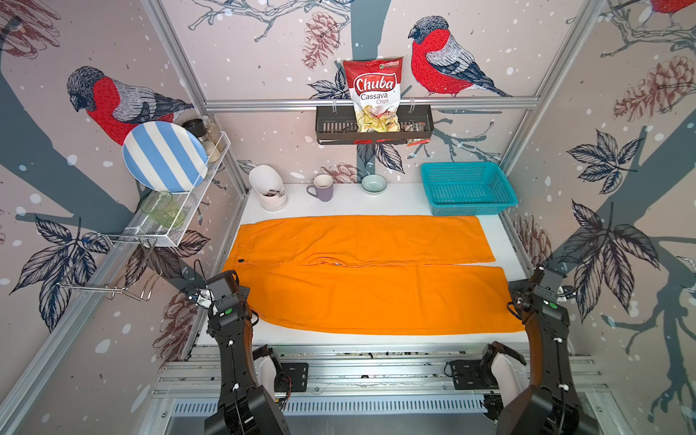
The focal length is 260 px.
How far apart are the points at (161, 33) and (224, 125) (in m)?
0.335
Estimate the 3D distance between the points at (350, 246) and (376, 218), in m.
0.179
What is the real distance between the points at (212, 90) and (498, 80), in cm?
101.5
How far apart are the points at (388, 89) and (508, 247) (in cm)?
75.3
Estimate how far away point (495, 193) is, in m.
1.158
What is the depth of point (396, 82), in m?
0.825
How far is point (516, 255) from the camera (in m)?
1.018
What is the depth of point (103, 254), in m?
0.604
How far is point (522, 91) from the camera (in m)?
0.936
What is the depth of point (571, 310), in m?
0.833
